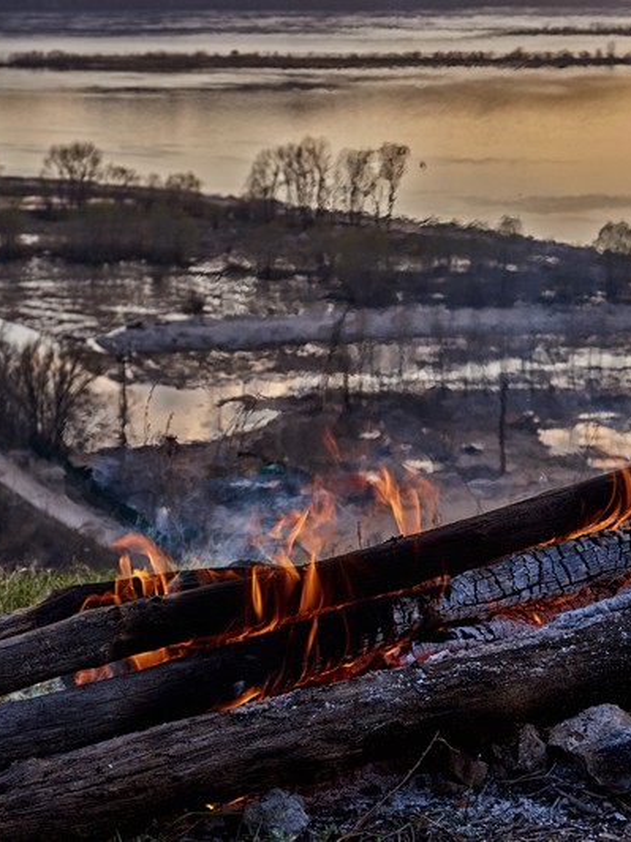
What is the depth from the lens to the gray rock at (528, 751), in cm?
437.1
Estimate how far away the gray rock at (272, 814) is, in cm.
411.5
